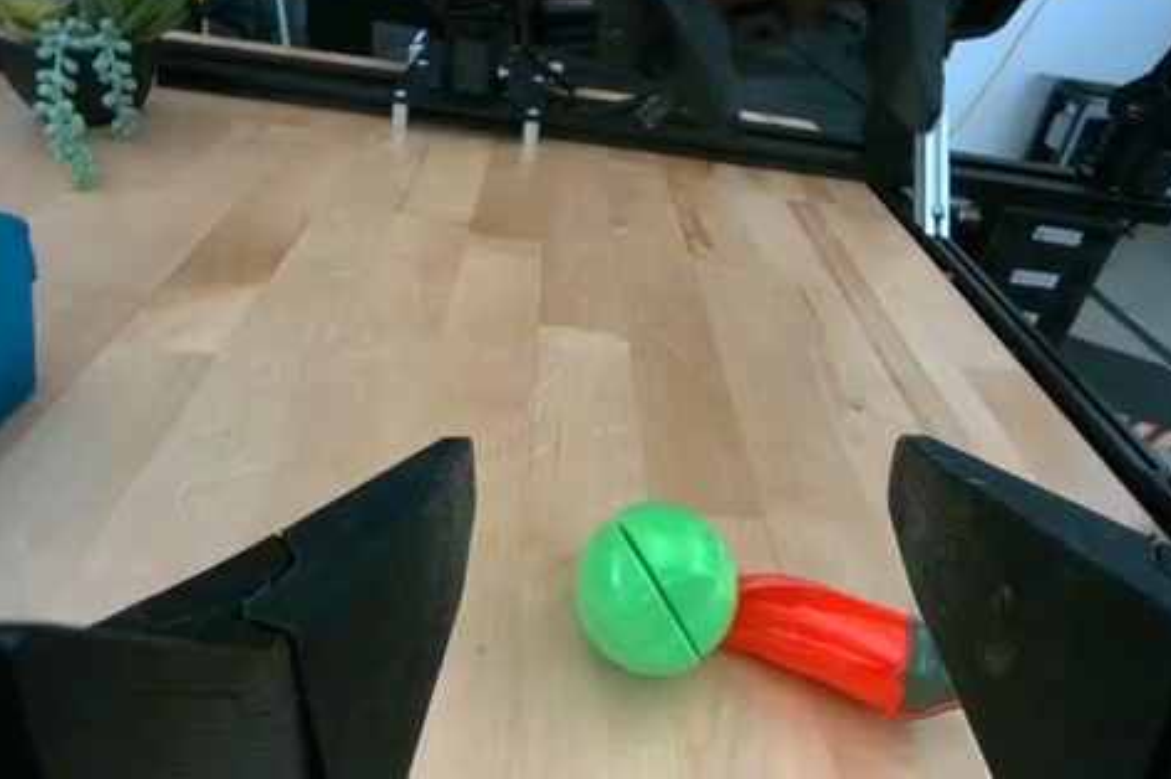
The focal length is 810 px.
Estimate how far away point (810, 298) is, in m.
0.484
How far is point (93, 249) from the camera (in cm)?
40.6
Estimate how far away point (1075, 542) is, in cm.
7.2
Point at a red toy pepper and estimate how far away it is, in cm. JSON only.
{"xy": [812, 628], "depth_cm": 24.2}
